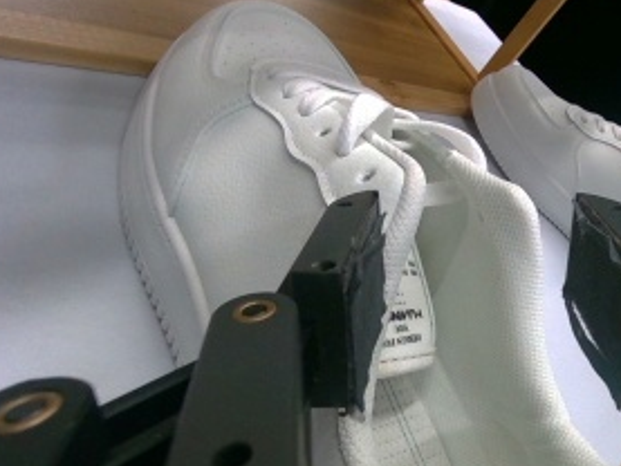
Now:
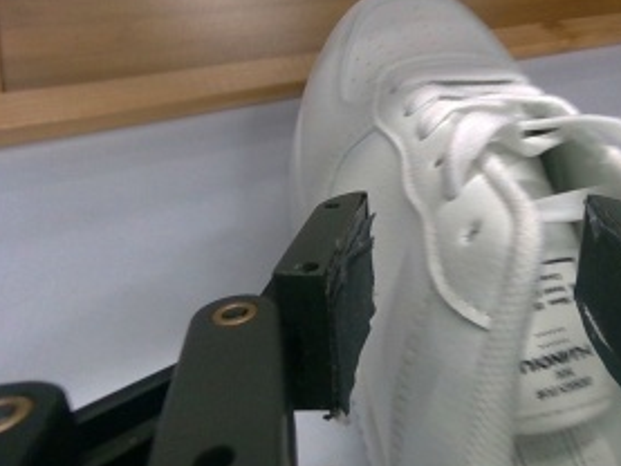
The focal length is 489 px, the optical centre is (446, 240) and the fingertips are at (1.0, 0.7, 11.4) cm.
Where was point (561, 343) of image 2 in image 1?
[401, 304]
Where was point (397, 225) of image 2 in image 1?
[276, 179]
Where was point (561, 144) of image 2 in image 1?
[414, 146]
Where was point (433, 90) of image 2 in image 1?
[311, 83]
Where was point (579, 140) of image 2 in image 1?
[426, 143]
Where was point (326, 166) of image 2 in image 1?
[190, 130]
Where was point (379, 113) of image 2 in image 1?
[256, 92]
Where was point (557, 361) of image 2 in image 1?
[396, 318]
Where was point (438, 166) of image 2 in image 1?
[324, 136]
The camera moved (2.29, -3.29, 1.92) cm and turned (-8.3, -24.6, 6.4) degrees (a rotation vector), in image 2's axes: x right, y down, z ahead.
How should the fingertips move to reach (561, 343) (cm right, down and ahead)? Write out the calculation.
Match in image 1: (401, 304)
Lens distortion: small
Corrected for the turn = (401, 304) rotated by (8.3, 24.6, -6.4) degrees = (621, 226)
Shift in y = 226 - 343 = -117 px
Pixels from centre = 226 - 240 = -14 px
Depth = (focal length * move down - pixels from centre * move ahead) / shift = (489 * (-3.29) - (-14) * 1.92) / (-117) = (-1608.81 - (-26.88)) / (-117) = -1581.93 / (-117) = 13.5 cm
Right of the camera = (x - centre x) * depth / focal length = (561 - 446) * 13.5 / 489 = 3.2 cm
Down from the camera = (y - centre y) * depth / focal length = (343 - 240) * 13.5 / 489 = 2.8 cm
Offset = (right, down, depth) - fingertips = (3.2, 2.8, 13.5) - (1.0, 0.7, 11.4) = (2.2, 2.1, 2.1) cm
Would the fingertips close on that exact spot? no
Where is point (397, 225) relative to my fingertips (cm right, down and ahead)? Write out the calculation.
Match in image 1: (276, 179)
Lens distortion: small
Corrected for the turn = (276, 179) rotated by (8.3, 24.6, -6.4) degrees = (481, 117)
Shift in y = 117 - 225 = -108 px
Pixels from centre = 117 - 240 = -123 px
Depth = (focal length * move down - pixels from centre * move ahead) / shift = (489 * (-3.29) - (-123) * 1.92) / (-108) = (-1608.81 - (-236.16)) / (-108) = -1372.65 / (-108) = 12.7 cm
Right of the camera = (x - centre x) * depth / focal length = (397 - 446) * 12.7 / 489 = -1.3 cm
Down from the camera = (y - centre y) * depth / focal length = (225 - 240) * 12.7 / 489 = -0.4 cm
Offset = (right, down, depth) - fingertips = (-1.3, -0.4, 12.7) - (1.0, 0.7, 11.4) = (-2.3, -1.1, 1.3) cm
Would the fingertips close on that exact spot? no
